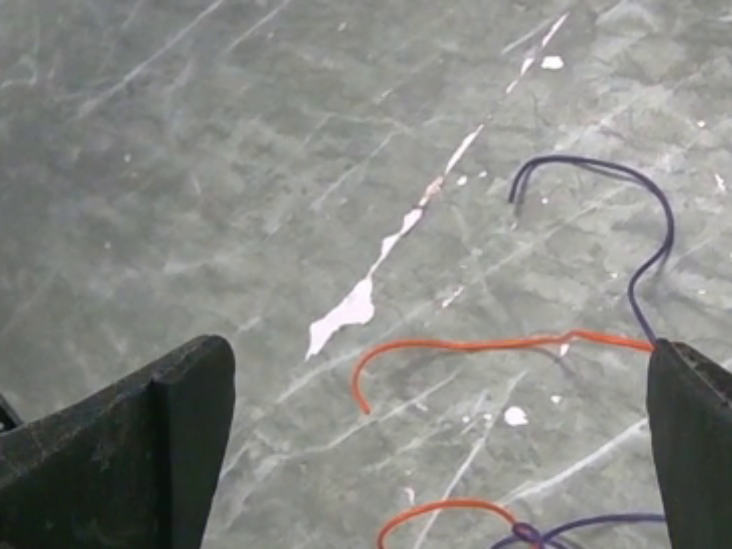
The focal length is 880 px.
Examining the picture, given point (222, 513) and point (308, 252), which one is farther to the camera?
point (308, 252)

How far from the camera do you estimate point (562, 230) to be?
12.49 inches

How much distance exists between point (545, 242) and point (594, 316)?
0.114ft

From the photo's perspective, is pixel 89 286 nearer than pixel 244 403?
No

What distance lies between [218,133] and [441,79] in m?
0.11

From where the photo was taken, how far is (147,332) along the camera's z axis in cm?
38.9

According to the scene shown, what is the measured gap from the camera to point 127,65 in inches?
17.86

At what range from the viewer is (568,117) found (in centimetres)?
33.1

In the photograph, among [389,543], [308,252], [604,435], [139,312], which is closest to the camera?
[604,435]

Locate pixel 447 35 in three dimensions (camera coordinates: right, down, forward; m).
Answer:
(0.036, -0.103, 0.370)

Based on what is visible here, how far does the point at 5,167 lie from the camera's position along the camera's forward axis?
18.43 inches

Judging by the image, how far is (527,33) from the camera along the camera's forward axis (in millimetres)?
353

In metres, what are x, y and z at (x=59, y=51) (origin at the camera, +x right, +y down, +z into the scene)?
(-0.161, -0.119, 0.481)

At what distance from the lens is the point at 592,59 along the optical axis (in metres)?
0.34

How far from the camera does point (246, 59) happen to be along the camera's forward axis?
41.9cm

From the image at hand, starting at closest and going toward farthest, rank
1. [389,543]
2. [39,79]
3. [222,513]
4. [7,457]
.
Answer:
[7,457] → [389,543] → [222,513] → [39,79]

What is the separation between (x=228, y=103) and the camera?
1.359 ft

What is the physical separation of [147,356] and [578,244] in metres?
0.19

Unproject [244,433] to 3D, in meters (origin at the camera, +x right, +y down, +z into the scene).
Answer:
(-0.046, 0.062, 0.350)

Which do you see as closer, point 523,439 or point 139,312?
point 523,439

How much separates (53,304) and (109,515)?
336mm

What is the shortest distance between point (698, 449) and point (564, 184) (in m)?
0.22

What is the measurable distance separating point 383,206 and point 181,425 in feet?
0.78
